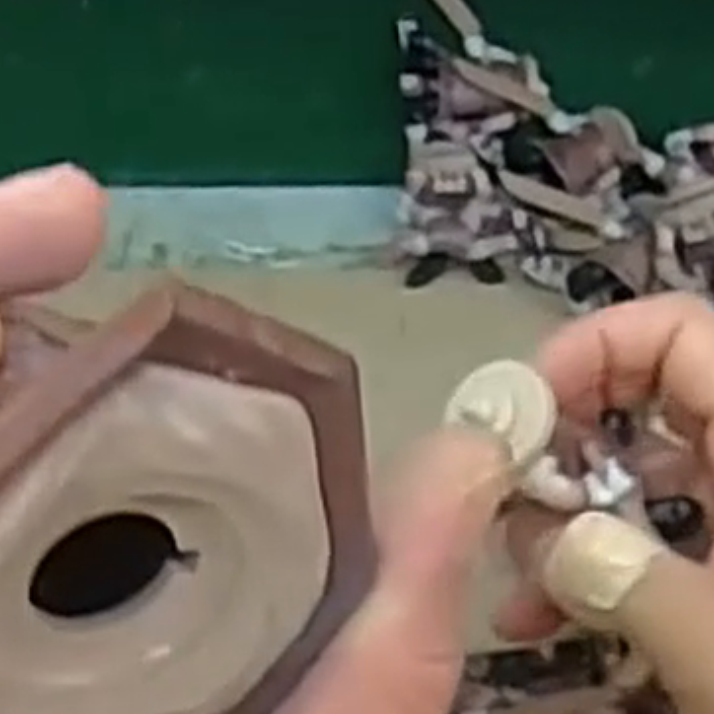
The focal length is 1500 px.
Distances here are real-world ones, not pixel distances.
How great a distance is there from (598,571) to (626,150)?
1.157 ft

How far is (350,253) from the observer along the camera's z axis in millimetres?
626

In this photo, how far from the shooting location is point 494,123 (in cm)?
63.7

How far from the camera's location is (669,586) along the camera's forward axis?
30.0 centimetres

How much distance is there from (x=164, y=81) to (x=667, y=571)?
1.377ft

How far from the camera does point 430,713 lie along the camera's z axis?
0.546 feet

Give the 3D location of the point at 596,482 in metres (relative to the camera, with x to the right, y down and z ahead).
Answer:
(0.051, 0.027, 0.327)

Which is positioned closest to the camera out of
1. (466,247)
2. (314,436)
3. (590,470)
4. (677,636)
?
(314,436)

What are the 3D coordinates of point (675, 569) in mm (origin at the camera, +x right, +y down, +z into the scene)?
(62, 42, 301)

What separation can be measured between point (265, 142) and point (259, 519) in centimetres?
52.4

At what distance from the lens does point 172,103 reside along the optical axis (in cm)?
66.0

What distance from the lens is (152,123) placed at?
66.2cm

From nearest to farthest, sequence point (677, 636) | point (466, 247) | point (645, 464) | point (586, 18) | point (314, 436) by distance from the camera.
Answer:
point (314, 436)
point (677, 636)
point (645, 464)
point (466, 247)
point (586, 18)

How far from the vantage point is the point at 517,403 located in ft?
1.053

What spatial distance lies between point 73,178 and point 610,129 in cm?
49.3

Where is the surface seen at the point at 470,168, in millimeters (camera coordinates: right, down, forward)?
(46, -77, 620)

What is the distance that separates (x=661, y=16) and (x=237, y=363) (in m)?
0.862

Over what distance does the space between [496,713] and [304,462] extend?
1.340 feet

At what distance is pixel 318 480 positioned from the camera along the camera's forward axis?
150 mm

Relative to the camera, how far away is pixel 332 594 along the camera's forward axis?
0.159 meters

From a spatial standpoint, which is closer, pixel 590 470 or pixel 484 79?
pixel 590 470

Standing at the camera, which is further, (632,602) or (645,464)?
(645,464)

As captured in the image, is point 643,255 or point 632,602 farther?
point 643,255
